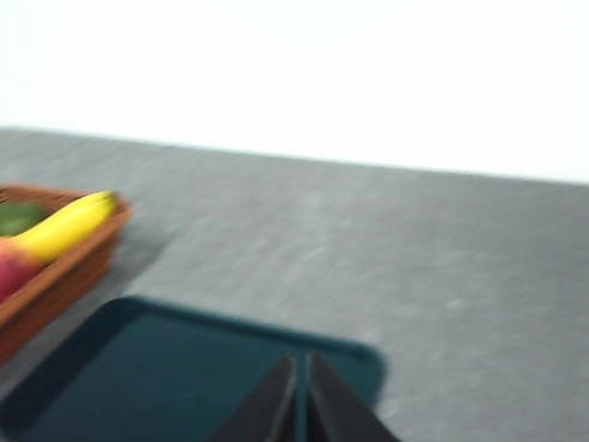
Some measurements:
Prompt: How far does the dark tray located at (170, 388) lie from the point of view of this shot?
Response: 16.4 inches

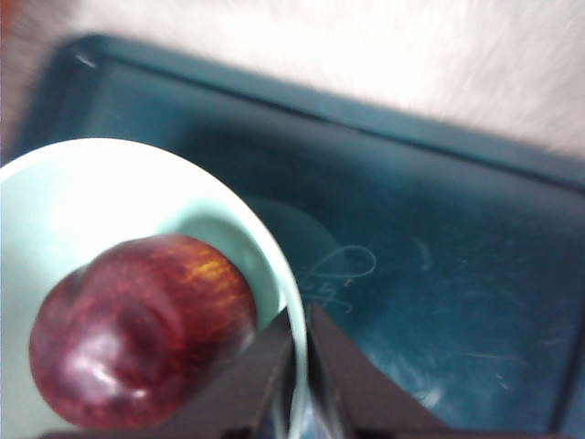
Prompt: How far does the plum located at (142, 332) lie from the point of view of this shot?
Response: 4.3 inches

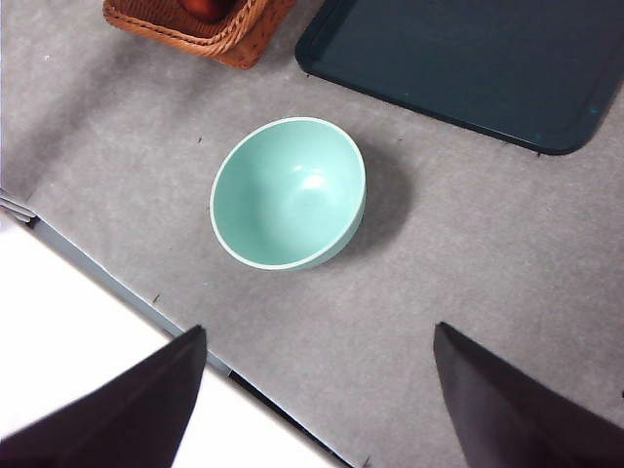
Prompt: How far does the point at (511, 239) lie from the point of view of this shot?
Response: 12.1 inches

